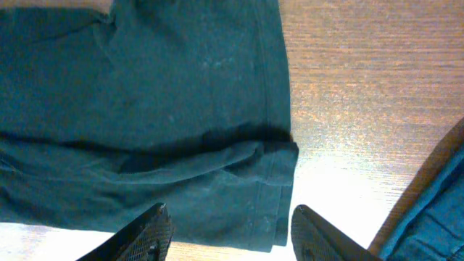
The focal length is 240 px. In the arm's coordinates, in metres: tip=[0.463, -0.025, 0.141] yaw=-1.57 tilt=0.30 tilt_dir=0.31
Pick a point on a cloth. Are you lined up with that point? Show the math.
Cloth: at (146, 91)
Where the gripper would land: (243, 146)
Gap right in the image: about -0.105 m
Gap up in the image: about 0.052 m
Image right, in the arm's axes = (cos(yaw), sin(yaw)) = (cos(-1.57), sin(-1.57)) = (0.001, -1.000)
Image up, in the arm's axes = (-sin(yaw), cos(yaw)) = (1.000, 0.001)
Move = gap right * image right + gap up * image up = -0.105 * (0.001, -1.000) + 0.052 * (1.000, 0.001) = (0.052, 0.105) m
Goal = tip + move = (0.463, -0.025) + (0.052, 0.105) = (0.515, 0.080) m
Length of the move = sqrt(0.052^2 + 0.105^2) = 0.117 m
Lined up (within 0.02 m)? 0.117 >= 0.02, so no
